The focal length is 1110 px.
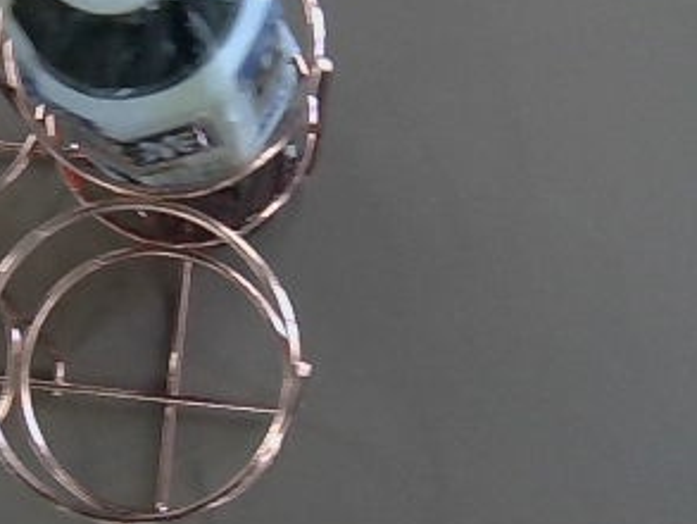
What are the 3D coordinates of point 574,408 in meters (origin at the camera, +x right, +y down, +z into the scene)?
(0.080, 0.053, 0.407)

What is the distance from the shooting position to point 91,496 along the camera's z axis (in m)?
0.39

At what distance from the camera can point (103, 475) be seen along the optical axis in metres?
0.39

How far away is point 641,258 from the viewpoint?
16.53 inches

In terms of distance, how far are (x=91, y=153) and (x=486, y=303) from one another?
0.603 ft

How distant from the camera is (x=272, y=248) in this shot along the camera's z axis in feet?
1.34

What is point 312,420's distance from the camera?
398mm

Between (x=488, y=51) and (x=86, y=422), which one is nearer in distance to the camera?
(x=86, y=422)

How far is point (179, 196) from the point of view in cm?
31.5

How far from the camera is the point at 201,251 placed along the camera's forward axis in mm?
405

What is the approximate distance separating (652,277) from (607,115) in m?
0.06

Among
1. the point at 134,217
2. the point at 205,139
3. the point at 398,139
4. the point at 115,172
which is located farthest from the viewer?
the point at 398,139

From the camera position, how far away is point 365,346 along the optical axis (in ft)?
1.33

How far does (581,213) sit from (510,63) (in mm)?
62

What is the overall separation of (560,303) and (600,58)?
0.309ft

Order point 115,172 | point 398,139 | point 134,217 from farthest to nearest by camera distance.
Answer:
point 398,139 → point 134,217 → point 115,172

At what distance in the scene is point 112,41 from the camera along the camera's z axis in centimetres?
22.8

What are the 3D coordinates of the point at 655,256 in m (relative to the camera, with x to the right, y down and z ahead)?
(0.110, -0.001, 0.420)

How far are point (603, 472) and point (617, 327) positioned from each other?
0.05 m

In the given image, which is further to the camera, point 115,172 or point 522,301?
point 522,301

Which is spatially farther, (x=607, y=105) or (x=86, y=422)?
(x=607, y=105)

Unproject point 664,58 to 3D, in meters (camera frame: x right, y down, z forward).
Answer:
(0.116, -0.074, 0.436)
